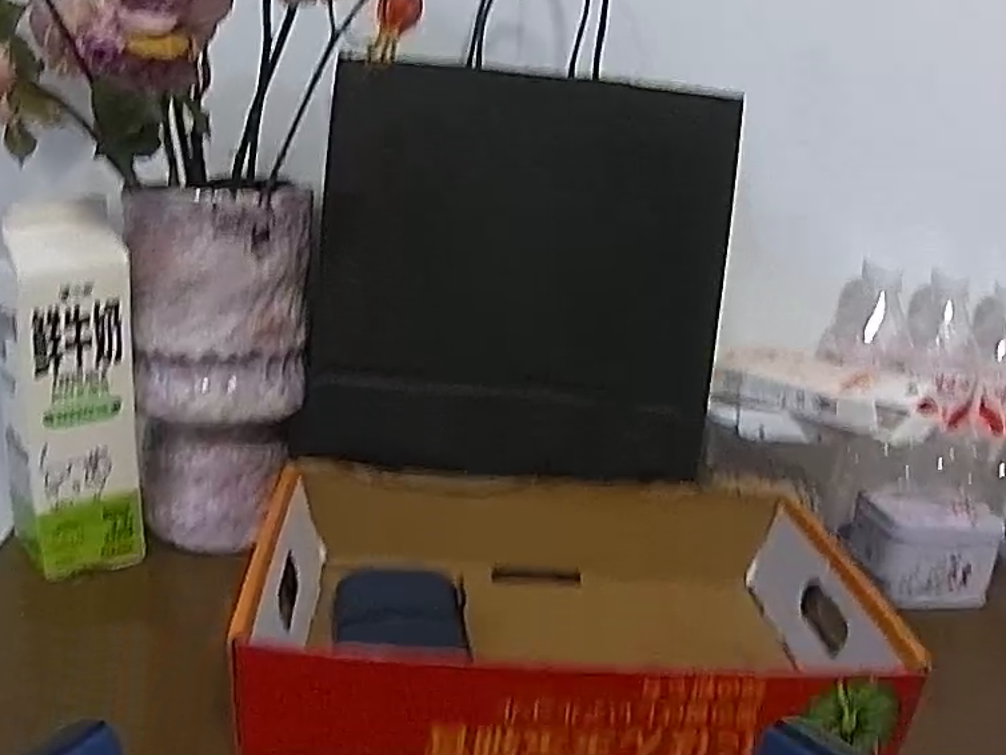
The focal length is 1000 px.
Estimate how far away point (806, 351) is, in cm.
73.4
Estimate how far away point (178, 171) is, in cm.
57.9
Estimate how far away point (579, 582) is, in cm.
65.5
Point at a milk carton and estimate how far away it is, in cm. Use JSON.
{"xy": [63, 318], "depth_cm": 55.5}
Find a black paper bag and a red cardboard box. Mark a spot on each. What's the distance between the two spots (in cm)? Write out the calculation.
Black paper bag: at (523, 240), depth ≈ 59.5 cm
Red cardboard box: at (642, 626), depth ≈ 60.6 cm
Difference across the image ≈ 24.8 cm
Depth difference = 60.6 - 59.5 = 1.1 cm
Straight-line distance = √(difference across the image² + depth difference²) = √(24.8² + 1.1²) = 24.8 cm
